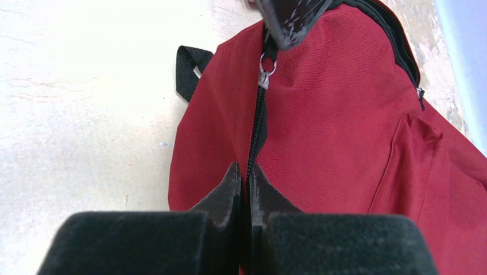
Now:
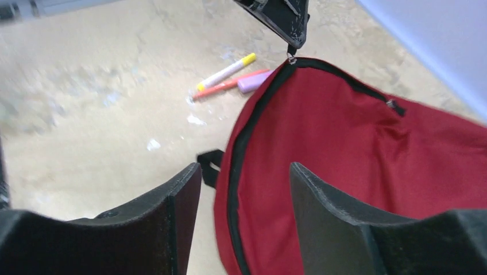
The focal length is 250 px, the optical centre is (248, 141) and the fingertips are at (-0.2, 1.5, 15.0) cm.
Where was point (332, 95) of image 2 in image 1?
[372, 57]
